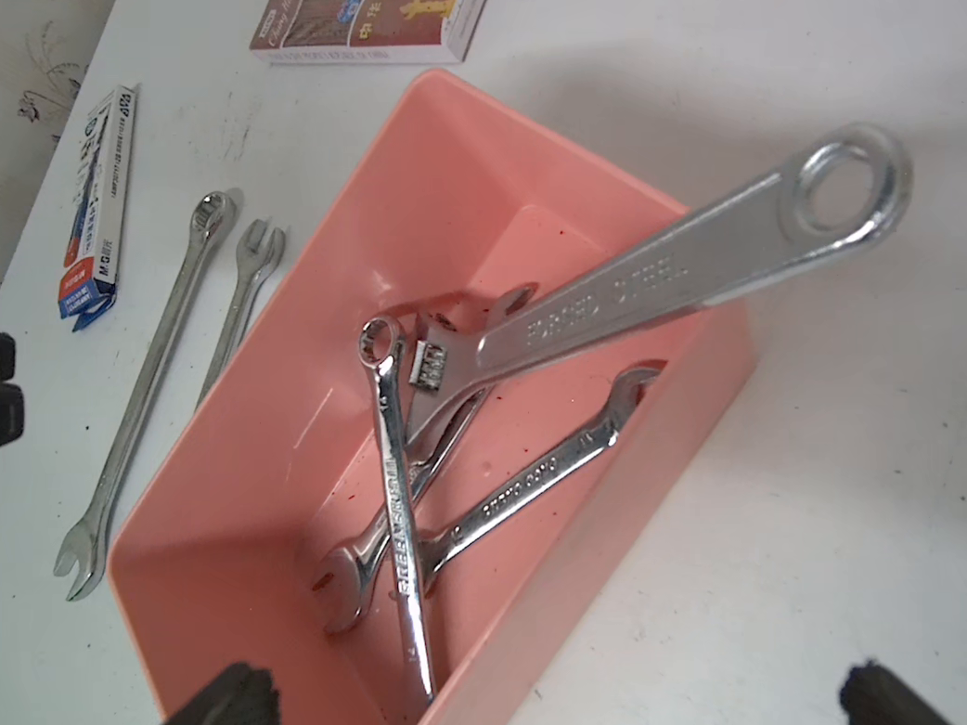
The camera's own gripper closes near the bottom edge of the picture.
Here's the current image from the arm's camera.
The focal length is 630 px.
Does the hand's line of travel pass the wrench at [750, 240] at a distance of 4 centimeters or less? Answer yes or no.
No.
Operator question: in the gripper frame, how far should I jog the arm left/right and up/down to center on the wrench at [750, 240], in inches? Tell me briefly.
Move 2.0 inches to the right and 1.6 inches up.
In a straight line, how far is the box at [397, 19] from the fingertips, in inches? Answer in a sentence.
The gap between the jaw tips and the box at [397, 19] is about 14.9 inches.
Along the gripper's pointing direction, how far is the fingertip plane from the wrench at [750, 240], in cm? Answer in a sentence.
The along-axis distance from the fingertips to the wrench at [750, 240] works out to 8.4 centimeters.
